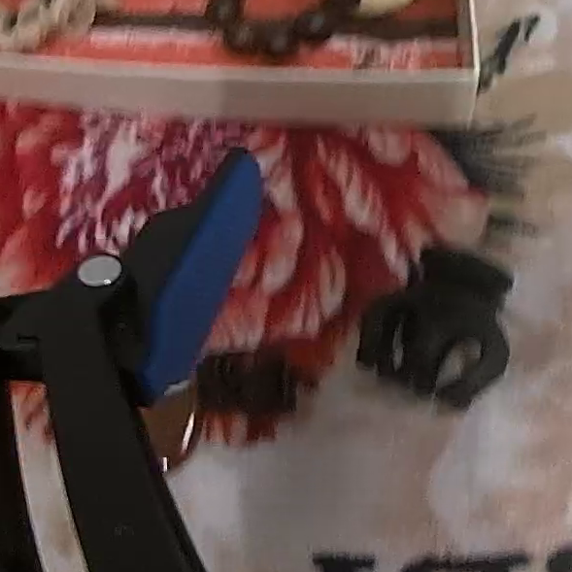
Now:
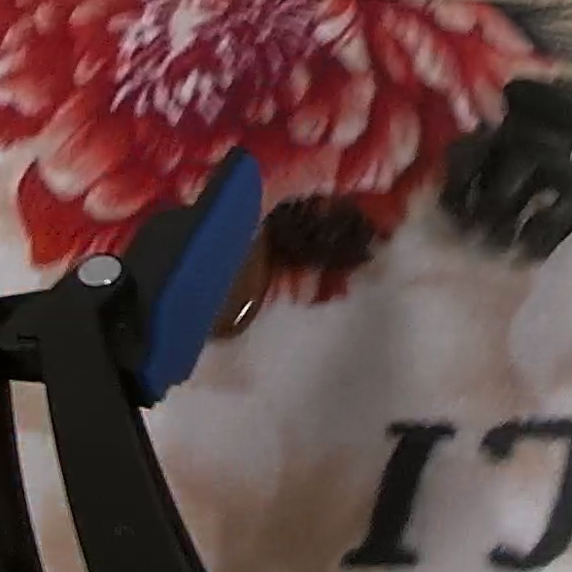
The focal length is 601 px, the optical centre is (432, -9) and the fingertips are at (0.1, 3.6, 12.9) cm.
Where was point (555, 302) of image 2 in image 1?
[474, 449]
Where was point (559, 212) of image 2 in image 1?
[480, 366]
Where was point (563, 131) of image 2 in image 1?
[482, 294]
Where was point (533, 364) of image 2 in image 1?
[450, 507]
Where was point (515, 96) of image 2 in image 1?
[431, 261]
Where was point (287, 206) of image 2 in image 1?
[214, 360]
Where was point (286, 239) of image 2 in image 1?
[214, 391]
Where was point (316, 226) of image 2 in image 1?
[241, 381]
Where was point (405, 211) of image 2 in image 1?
[331, 358]
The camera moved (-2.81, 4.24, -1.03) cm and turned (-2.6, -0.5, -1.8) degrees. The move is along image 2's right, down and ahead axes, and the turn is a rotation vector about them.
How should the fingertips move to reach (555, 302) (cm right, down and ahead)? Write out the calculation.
Match in image 1: (474, 449)
Lens distortion: too large to triangulate
Depth by eye ≈ 16.7 cm
Right of the camera ≈ 3.8 cm
Down from the camera ≈ 9.7 cm
Offset = (right, down, depth) − fingertips = (3.8, 9.7, 16.7) − (0.1, 3.6, 12.9) = (3.7, 6.1, 3.8) cm
Between the fingers? no
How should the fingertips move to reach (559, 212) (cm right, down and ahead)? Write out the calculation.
Match in image 1: (480, 366)
Lens distortion: too large to triangulate
Depth by eye ≈ 16.5 cm
Right of the camera ≈ 3.7 cm
Down from the camera ≈ 6.5 cm
Offset = (right, down, depth) − fingertips = (3.7, 6.5, 16.5) − (0.1, 3.6, 12.9) = (3.6, 2.9, 3.6) cm
Between the fingers? no
